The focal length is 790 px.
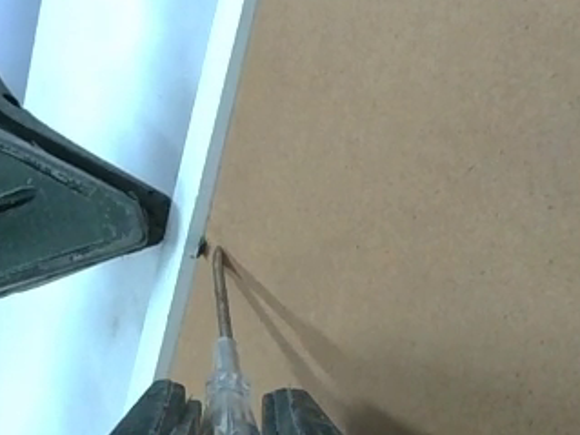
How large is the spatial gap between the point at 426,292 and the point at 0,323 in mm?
504

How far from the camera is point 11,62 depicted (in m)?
0.614

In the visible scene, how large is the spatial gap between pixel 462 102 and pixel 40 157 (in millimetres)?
124

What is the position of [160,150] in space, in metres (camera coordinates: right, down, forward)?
(-0.052, -0.026, 0.320)

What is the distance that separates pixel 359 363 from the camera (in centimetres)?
16.7

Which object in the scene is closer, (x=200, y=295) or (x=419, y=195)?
(x=419, y=195)

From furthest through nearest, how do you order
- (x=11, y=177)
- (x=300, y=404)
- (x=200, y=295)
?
(x=200, y=295), (x=11, y=177), (x=300, y=404)

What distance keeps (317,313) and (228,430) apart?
0.207 feet

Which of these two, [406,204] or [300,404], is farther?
[406,204]

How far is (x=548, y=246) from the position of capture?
127 millimetres

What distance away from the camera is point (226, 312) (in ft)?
0.722

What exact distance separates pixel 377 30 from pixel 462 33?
0.030 meters

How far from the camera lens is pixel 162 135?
12.67 inches

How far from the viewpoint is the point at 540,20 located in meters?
0.139

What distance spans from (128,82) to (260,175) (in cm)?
17.0

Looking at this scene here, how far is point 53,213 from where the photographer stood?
0.224 meters

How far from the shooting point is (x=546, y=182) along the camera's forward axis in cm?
13.1

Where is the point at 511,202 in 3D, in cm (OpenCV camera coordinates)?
(3.7, -0.2, 13.6)

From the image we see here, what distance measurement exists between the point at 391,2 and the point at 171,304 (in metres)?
0.143

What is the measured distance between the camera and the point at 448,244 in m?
0.148

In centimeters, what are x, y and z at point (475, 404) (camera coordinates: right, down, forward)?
(3.2, 3.2, 13.4)

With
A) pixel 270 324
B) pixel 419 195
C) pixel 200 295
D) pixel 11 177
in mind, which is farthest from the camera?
pixel 200 295

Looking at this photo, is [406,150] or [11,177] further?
[11,177]
